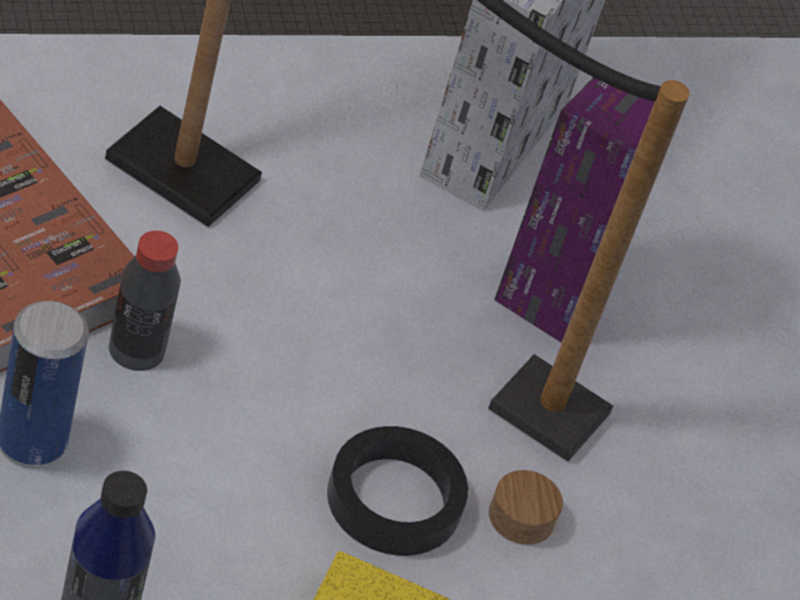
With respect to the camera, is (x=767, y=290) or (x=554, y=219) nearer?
(x=554, y=219)

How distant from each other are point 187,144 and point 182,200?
0.04m

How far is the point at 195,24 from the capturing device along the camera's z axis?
3.56 m

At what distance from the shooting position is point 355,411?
213.9cm

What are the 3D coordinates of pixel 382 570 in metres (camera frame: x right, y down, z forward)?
(-0.013, 0.196, 2.005)

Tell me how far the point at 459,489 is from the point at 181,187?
0.36 metres

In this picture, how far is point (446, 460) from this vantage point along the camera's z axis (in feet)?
6.87

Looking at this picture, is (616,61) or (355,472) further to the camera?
(616,61)

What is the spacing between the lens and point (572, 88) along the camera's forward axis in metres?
2.39

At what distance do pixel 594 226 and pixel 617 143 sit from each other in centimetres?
8.8

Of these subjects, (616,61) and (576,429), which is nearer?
(576,429)

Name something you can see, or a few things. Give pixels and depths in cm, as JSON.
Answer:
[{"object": "cylinder", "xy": [525, 507], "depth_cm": 207.8}, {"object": "bottle", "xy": [112, 543], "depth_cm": 185.1}]

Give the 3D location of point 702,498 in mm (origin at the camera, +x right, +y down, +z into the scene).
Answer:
(236, 155, 2153)

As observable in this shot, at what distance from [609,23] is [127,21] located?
2.160 feet

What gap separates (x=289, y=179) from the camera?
7.502 ft

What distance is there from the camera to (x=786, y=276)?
2331mm

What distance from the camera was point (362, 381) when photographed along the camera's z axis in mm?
2160

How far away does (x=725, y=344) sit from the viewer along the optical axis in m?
2.27
